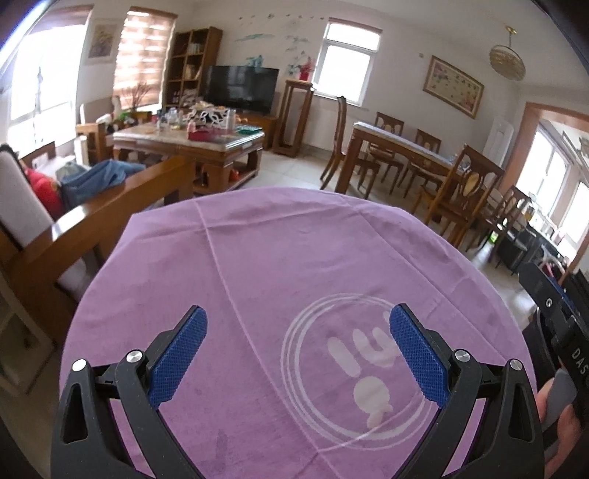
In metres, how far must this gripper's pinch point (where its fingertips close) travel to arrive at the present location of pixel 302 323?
0.057

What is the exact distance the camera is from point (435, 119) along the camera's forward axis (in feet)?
8.463

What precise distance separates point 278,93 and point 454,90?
8.979ft

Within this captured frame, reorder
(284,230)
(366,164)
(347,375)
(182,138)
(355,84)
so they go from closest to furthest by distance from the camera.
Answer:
1. (347,375)
2. (284,230)
3. (182,138)
4. (366,164)
5. (355,84)

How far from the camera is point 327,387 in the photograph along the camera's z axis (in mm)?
137

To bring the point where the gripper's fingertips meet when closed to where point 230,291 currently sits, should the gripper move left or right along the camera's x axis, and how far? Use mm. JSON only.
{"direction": "left", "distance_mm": 57}

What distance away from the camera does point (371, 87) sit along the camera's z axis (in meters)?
2.644

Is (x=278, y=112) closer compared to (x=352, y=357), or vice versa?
(x=352, y=357)

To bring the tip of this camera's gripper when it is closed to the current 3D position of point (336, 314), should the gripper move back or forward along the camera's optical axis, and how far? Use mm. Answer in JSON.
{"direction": "forward", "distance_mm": 64}

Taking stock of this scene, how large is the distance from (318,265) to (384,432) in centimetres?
17.6

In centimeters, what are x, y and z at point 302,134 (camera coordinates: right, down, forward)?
(9.2, -163.8, 306.9)

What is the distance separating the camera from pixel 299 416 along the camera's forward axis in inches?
4.62

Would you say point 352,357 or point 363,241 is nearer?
point 352,357

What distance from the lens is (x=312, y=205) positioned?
13.42 inches

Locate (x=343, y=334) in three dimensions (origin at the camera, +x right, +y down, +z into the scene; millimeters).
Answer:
(39, 73, 178)

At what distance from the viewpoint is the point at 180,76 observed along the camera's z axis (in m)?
2.877

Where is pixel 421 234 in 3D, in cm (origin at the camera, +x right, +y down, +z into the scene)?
(21.5, -2.2, 35.2)

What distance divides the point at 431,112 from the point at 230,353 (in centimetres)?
378.8

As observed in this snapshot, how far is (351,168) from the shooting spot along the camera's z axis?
1929 mm

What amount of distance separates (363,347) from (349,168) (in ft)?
6.465

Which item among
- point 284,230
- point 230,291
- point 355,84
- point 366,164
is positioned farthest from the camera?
point 355,84

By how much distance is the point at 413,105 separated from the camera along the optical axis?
8.501 feet

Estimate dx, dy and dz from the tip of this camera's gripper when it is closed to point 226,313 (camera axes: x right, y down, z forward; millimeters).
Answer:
(-56, 18, 43)

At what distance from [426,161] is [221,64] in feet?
11.909

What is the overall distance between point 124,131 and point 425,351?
9.230 feet

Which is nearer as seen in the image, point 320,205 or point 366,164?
point 320,205

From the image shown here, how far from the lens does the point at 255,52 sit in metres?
2.677
